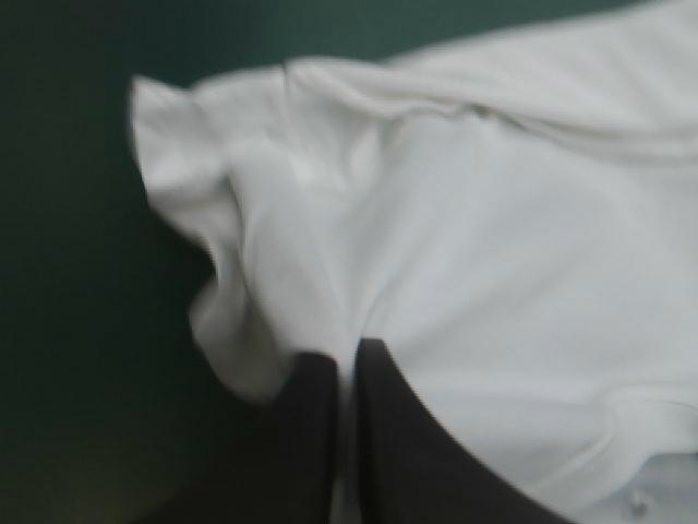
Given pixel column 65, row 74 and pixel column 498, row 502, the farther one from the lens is pixel column 65, row 74.
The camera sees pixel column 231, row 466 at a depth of 72 millimeters.
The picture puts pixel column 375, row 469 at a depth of 72 millimeters.
